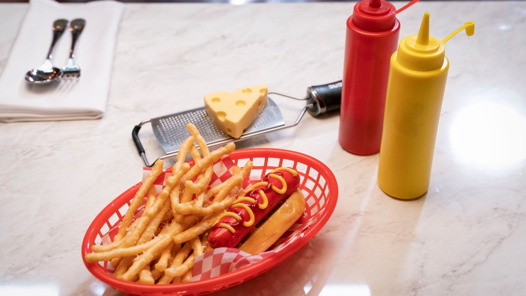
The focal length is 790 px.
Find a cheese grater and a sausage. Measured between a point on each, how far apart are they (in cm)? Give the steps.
Cheese grater: pixel (215, 136), depth ≈ 91.9 cm
Sausage: pixel (252, 207), depth ≈ 74.1 cm
Gap in the image plane ≈ 8.3 cm
Depth gap = 91.9 − 74.1 = 17.8 cm
Straight-line distance = √(gap in the image plane² + depth gap²) = √(8.3² + 17.8²) = 19.6 cm
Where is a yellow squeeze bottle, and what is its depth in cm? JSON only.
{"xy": [414, 111], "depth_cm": 76.5}
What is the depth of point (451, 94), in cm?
100.4
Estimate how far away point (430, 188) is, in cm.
86.2
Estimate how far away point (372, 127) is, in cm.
88.2
